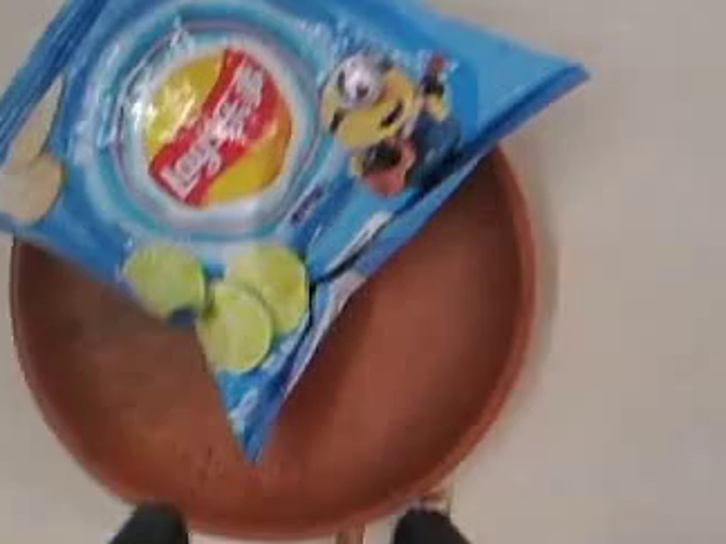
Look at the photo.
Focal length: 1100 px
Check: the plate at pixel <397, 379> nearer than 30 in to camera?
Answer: Yes.
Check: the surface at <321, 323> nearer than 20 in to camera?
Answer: Yes.
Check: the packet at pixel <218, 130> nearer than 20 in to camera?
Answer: Yes.
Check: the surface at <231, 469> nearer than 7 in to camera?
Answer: No.
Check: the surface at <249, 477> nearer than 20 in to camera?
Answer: Yes.
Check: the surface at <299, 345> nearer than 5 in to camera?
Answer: No.
